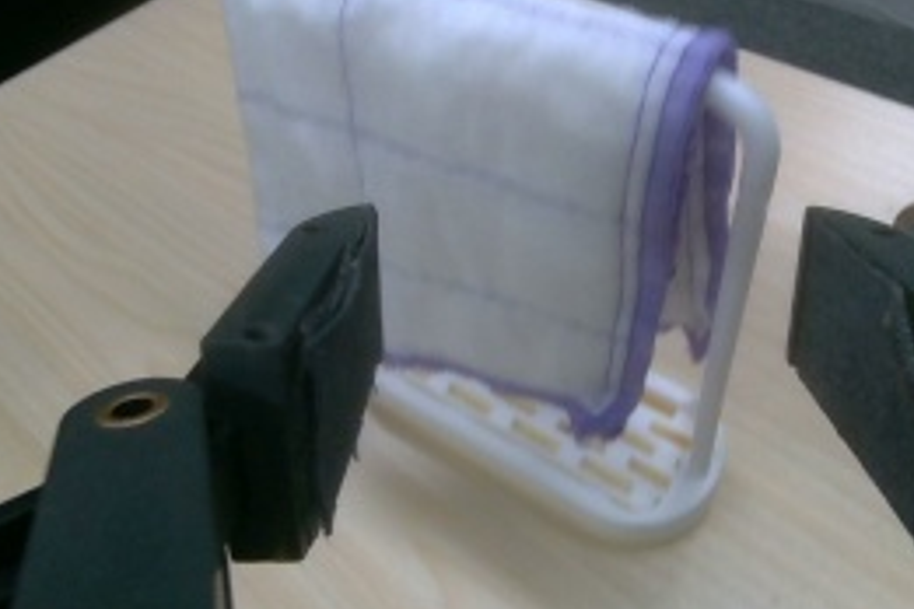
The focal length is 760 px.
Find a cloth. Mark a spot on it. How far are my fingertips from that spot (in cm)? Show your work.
Where the fingertips would meet: pixel (577, 250), depth ≈ 11.2 cm
Cloth: pixel (474, 103), depth ≈ 17.9 cm
Forward = object depth − fingertip depth = 17.9 − 11.2 = 6.7 cm
Right of the fingertips ≈ -1.9 cm
Down from the fingertips ≈ -3.1 cm
Total distance = √(forward² + right² + down²) = √(6.7² + (-1.9)² + (-3.1)²) = 7.6 cm
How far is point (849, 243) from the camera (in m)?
0.09
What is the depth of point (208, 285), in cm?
38.1
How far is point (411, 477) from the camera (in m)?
0.30
